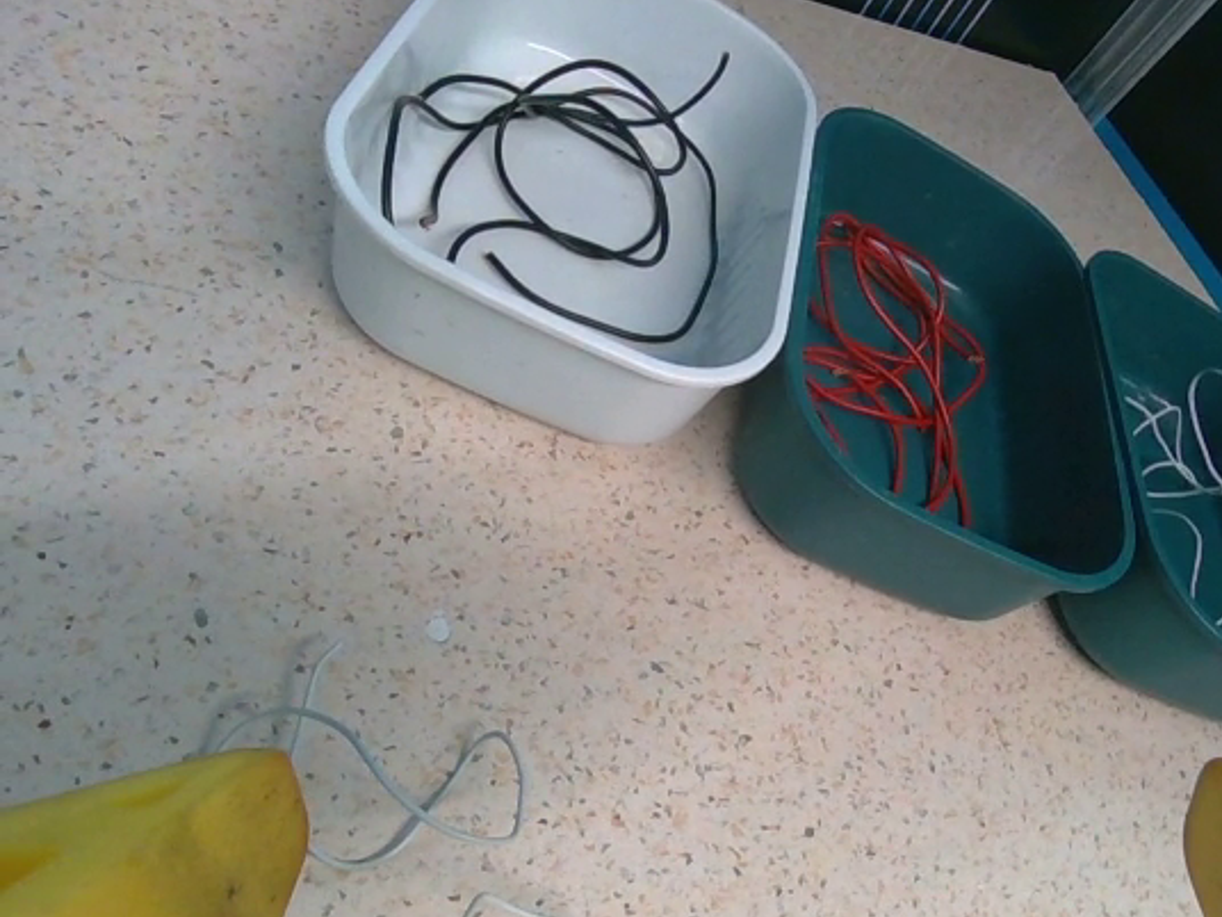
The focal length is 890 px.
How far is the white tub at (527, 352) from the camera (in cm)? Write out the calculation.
True span ≈ 16.3 cm
Edges: (363, 66), (790, 310)
Span in the image = √((790 - 363)² + (310 - 66)²) = 492 px
Distance from the camera = focal length × true span / span in the image = 890 × 16.3 / 492 = 29.5 cm
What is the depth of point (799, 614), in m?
0.339
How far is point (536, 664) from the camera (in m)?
0.279
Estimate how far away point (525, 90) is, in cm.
38.8
